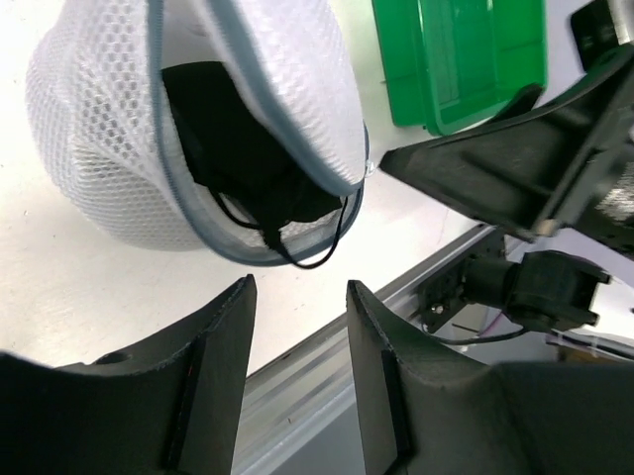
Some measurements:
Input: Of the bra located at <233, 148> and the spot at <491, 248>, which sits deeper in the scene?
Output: The spot at <491, 248>.
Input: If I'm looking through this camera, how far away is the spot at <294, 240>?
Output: 7.0 in.
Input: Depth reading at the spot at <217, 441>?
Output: 3.7 in.
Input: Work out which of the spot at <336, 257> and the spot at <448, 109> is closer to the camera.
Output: The spot at <336, 257>.
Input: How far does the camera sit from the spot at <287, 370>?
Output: 14.2 in.
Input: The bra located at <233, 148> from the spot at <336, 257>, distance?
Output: 9.5 in.
